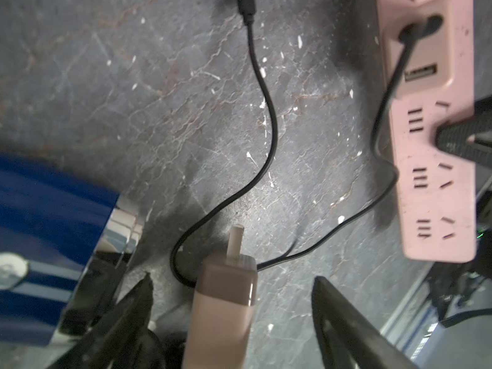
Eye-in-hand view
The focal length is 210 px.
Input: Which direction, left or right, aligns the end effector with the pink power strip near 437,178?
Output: Right, as far as I can tell.
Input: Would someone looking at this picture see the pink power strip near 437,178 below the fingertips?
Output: No.
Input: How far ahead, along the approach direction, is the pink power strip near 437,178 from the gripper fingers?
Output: The pink power strip near 437,178: 0.07 metres.
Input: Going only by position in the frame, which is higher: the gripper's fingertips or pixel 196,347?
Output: The gripper's fingertips are higher in the frame.
